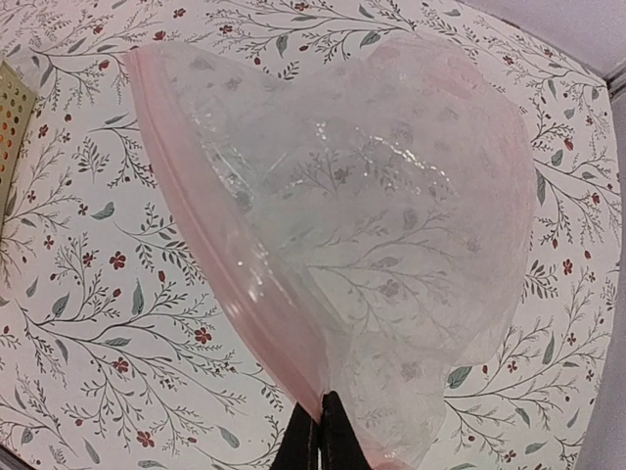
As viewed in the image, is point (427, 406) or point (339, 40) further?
point (339, 40)

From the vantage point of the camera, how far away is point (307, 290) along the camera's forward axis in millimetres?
277

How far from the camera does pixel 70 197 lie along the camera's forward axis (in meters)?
0.274

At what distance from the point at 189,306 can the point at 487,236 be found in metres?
0.275

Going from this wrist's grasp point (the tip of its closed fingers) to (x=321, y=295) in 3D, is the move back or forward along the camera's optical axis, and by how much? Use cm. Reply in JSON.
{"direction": "forward", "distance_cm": 18.2}

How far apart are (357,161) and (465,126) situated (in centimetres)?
12.2

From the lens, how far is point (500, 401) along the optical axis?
10.26 inches

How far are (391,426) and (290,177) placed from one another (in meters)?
0.238

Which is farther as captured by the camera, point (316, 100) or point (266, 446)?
point (316, 100)

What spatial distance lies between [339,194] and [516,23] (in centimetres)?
38.3

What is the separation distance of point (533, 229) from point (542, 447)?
0.795 feet

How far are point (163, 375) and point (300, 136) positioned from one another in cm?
24.5

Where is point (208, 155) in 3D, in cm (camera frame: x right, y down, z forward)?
(-9.7, -7.2, 29.0)

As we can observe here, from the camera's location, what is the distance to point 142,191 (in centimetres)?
27.8

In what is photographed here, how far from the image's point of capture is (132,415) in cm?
24.3

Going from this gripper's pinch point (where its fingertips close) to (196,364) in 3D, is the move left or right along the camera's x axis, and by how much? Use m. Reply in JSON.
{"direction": "left", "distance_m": 0.102}

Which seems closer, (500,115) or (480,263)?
(480,263)

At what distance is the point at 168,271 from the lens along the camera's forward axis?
0.268 m

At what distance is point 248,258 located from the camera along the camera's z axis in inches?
11.04

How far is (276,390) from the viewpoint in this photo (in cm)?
25.6

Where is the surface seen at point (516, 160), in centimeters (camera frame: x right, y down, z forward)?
(21.3, -7.7, 30.2)

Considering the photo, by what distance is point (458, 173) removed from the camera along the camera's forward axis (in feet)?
0.961

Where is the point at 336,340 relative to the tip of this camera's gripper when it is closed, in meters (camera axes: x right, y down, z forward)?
(0.017, 0.036, 0.175)

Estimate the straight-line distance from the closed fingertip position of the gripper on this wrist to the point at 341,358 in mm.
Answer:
180

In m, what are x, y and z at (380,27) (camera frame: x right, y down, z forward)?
(0.075, -0.231, 0.322)
